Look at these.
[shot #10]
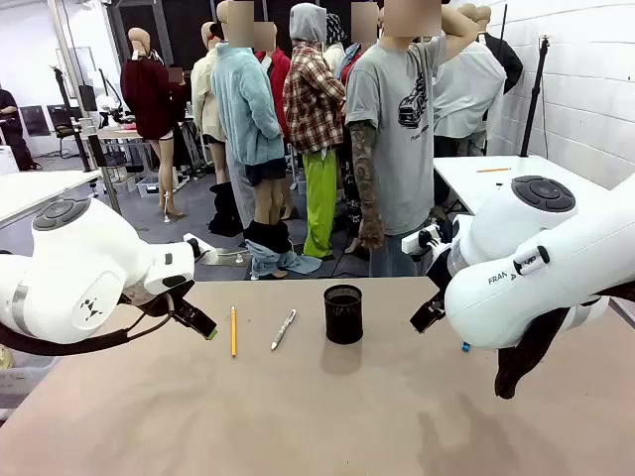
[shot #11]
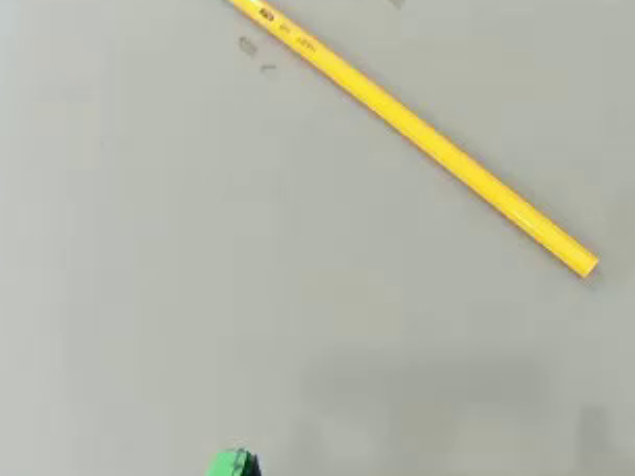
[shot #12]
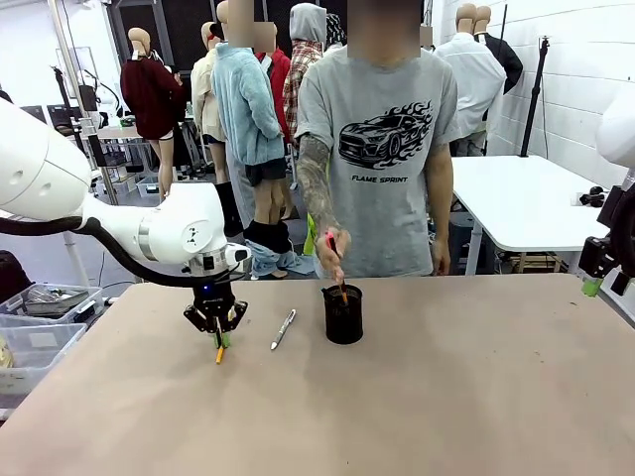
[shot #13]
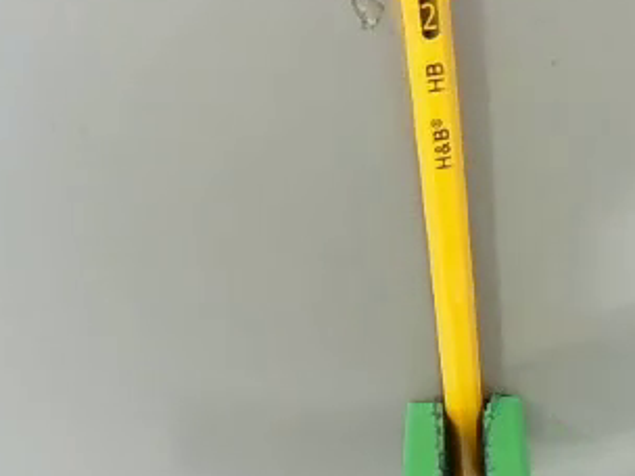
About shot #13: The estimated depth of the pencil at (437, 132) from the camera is 12.2 centimetres.
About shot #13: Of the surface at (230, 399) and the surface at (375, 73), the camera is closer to the surface at (375, 73).
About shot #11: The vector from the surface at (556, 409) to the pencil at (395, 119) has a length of 11.2 centimetres.
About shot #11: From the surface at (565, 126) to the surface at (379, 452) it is 12.8 centimetres.
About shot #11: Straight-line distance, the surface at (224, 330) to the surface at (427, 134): 10.1 centimetres.
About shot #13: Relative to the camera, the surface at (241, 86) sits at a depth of 13.0 centimetres.
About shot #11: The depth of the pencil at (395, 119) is 25.6 centimetres.
